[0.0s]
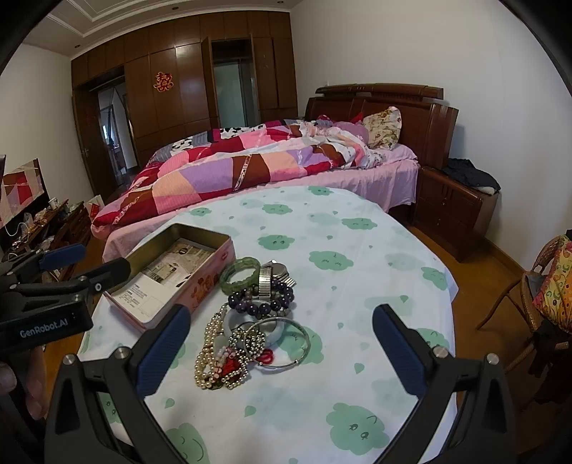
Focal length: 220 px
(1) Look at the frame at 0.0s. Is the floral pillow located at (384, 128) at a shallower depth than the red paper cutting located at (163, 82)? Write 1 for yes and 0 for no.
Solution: 1
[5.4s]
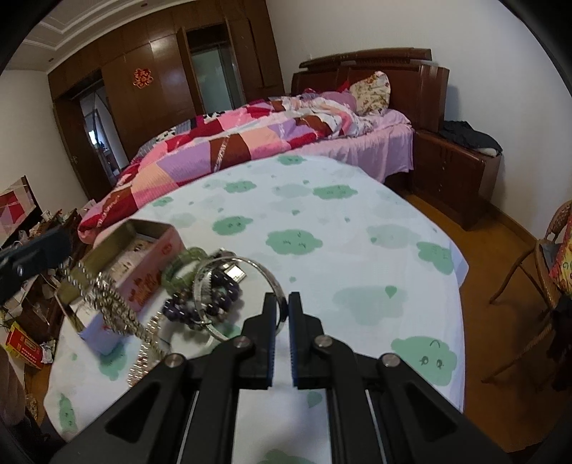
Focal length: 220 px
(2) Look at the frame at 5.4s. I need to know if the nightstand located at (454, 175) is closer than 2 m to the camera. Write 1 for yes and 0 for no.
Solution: 1
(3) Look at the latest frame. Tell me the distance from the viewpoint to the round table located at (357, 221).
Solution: Depth: 0.27 m.
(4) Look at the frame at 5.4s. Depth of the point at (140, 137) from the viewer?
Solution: About 2.47 m from the camera.
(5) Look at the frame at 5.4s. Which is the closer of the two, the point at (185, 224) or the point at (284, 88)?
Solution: The point at (185, 224) is in front.
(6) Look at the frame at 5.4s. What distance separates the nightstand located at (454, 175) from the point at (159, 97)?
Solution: About 3.49 m.
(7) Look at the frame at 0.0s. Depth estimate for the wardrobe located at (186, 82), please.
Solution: 2.34 m from the camera.
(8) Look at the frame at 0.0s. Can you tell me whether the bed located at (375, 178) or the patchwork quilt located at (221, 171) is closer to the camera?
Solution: The patchwork quilt is in front.
